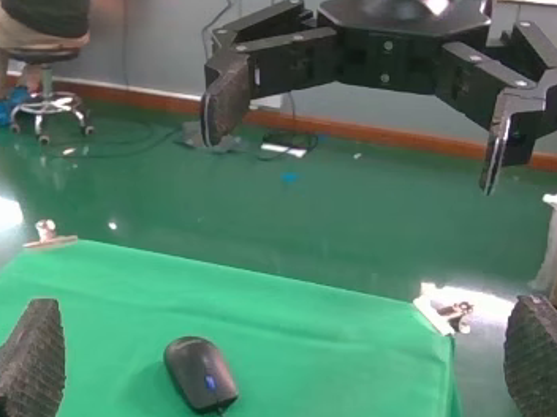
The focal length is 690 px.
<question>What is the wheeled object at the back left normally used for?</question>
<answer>Sitting on</answer>
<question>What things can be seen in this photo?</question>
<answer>A computer mouse, a green cloth, metal clips, a wheeled stool with someone on it, some cables on a green floor, and parts of a black gripper.</answer>
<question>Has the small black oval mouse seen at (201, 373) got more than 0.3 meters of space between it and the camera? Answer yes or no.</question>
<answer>yes</answer>
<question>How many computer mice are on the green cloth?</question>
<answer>There is one computer mouse on the cloth.</answer>
